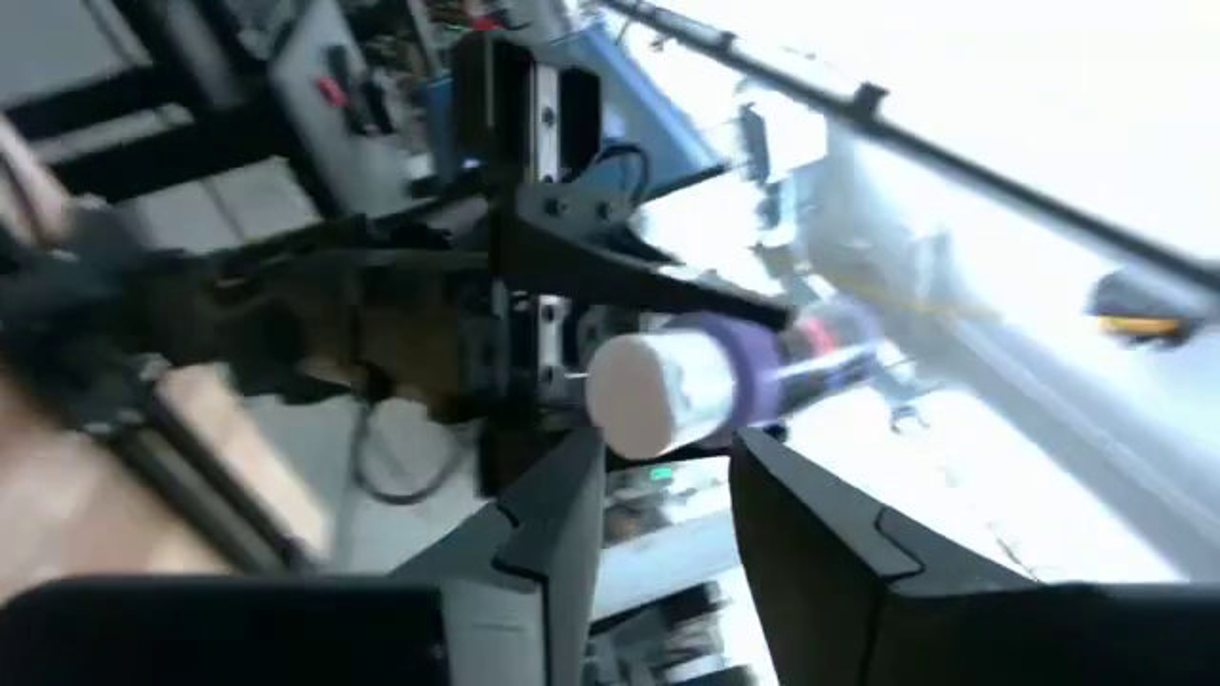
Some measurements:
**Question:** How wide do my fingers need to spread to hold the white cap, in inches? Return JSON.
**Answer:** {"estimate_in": 1.4}

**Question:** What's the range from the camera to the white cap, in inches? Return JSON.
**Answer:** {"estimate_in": 5.4}

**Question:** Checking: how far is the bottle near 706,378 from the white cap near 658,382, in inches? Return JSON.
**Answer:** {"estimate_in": 0.5}

